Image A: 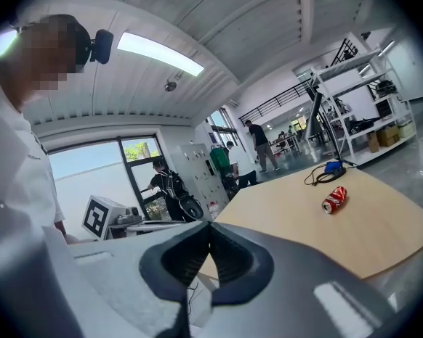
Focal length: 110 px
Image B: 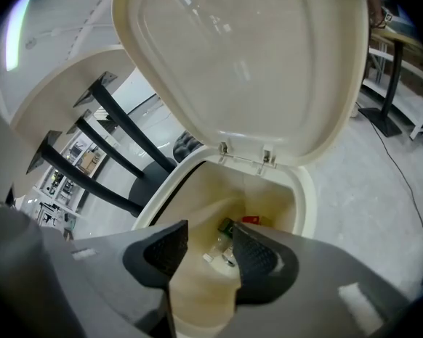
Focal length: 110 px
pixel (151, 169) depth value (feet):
3.0
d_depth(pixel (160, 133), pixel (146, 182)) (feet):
2.4
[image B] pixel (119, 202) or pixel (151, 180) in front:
pixel (119, 202)
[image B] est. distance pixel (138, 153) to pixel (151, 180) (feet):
3.1
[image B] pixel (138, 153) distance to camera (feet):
4.8
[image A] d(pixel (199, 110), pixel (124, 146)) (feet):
7.4
